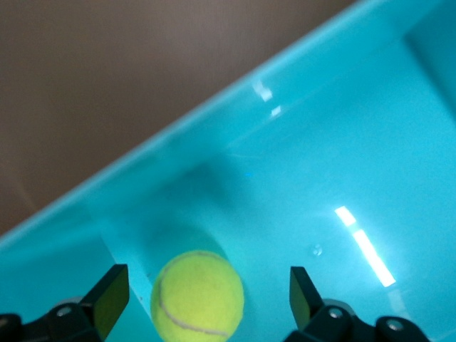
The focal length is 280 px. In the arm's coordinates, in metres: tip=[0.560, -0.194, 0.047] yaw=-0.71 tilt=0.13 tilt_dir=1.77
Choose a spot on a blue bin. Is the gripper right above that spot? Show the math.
Blue bin: pixel (317, 165)
Where the gripper would land: (218, 254)
Offset right in the picture ≈ 0.073 m
Offset up in the picture ≈ 0.062 m
Picture right, in the arm's axes = (cos(yaw), sin(yaw)) = (cos(-0.71), sin(-0.71)) = (0.758, -0.652)
Picture up, in the arm's axes = (-sin(yaw), cos(yaw)) = (0.652, 0.758)
Move = offset right × picture right + offset up × picture up = 0.073 × (0.758, -0.652) + 0.062 × (0.652, 0.758) = (0.096, -0.001) m
Goal = tip + move = (0.560, -0.194) + (0.096, -0.001) = (0.656, -0.195) m
Distance to move = √(0.096² + (-0.001)²) = 0.096 m
Lined up (within 0.02 m)? 0.096 ≥ 0.02, so no
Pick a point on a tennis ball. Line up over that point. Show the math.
Tennis ball: pixel (197, 301)
Where the gripper would land: (218, 254)
Offset right in the picture ≈ -0.010 m
Offset up in the picture ≈ -0.021 m
Picture right, in the arm's axes = (cos(yaw), sin(yaw)) = (cos(-0.71), sin(-0.71)) = (0.758, -0.652)
Picture up, in the arm's axes = (-sin(yaw), cos(yaw)) = (0.652, 0.758)
Move = offset right × picture right + offset up × picture up = -0.010 × (0.758, -0.652) + (-0.021) × (0.652, 0.758) = (-0.021, -0.009) m
Goal = tip + move = (0.560, -0.194) + (-0.021, -0.009) = (0.539, -0.203) m
Distance to move = √((-0.021)² + (-0.009)²) = 0.023 m
Lined up already (within 0.02 m)? 0.023 ≥ 0.02, so no
